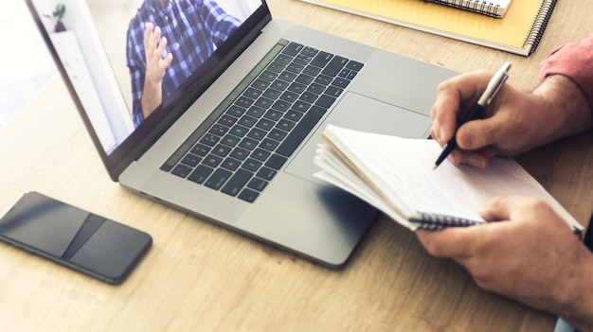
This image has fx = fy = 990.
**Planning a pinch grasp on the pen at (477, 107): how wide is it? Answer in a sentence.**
A grasp on the pen at (477, 107) requires a jaw opening of about 10 mm.

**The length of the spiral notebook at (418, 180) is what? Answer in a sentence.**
The longest visible dimension of the spiral notebook at (418, 180) is 260 mm.

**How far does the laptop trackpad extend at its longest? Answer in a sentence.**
The maximum extent of the laptop trackpad is roughly 162 mm.

